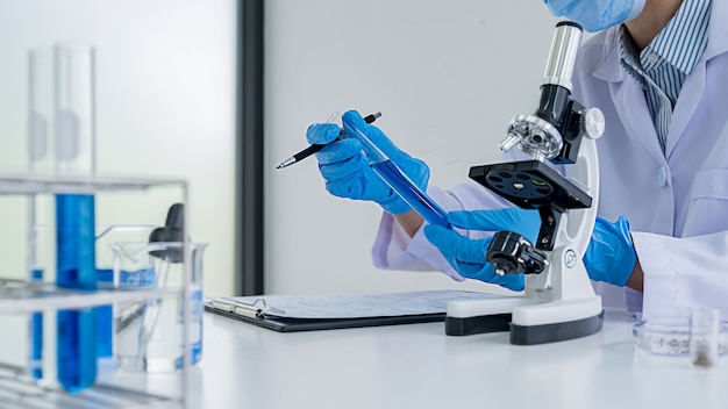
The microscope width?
Approx. 10.1 centimeters.
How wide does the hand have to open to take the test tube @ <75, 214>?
Approx. 1.9 centimeters.
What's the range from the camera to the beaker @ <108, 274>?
Approx. 70.2 centimeters.
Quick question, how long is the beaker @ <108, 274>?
Approx. 7.9 centimeters.
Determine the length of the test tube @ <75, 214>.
Approx. 18.5 centimeters.
